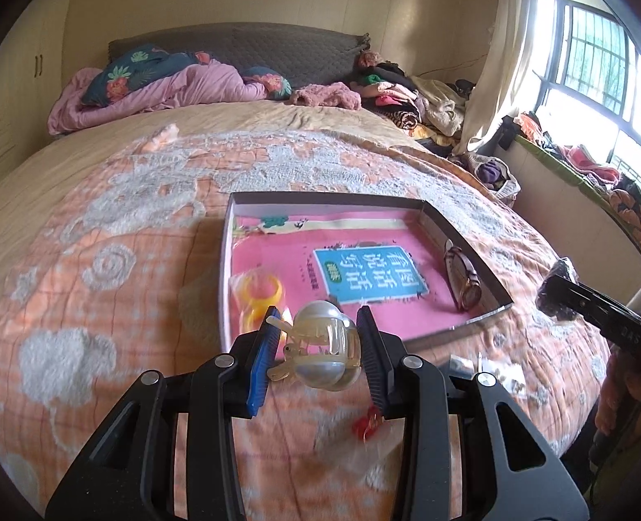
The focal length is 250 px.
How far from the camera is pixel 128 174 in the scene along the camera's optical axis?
1.250ft

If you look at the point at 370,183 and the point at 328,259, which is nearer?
the point at 328,259

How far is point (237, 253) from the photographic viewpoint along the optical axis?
0.272 meters

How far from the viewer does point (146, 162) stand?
42.3 cm

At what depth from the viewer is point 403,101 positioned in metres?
1.361

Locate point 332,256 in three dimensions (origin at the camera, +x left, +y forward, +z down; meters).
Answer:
(-0.014, 0.294, -0.005)

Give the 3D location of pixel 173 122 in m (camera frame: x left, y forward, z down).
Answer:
(0.572, 0.752, -0.533)

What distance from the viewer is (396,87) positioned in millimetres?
1327

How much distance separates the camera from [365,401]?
0.574 ft

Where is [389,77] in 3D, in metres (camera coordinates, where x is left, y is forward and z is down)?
(-0.489, 1.382, -1.272)

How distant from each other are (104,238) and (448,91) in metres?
2.158

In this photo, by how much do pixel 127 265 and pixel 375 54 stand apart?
2113mm

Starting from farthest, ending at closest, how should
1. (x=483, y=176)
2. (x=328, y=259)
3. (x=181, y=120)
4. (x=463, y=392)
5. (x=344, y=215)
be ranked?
(x=483, y=176), (x=181, y=120), (x=344, y=215), (x=328, y=259), (x=463, y=392)

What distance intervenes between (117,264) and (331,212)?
0.955 ft

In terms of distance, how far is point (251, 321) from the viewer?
0.658 feet

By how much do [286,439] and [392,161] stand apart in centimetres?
68.2

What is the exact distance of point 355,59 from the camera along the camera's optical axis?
152.7cm

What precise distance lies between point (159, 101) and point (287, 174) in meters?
1.151

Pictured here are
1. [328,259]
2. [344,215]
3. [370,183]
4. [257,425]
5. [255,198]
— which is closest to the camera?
[257,425]

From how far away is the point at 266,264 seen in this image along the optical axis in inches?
10.47

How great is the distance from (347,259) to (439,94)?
5.973 ft

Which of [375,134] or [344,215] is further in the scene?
[375,134]

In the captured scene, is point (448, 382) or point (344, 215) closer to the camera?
point (448, 382)
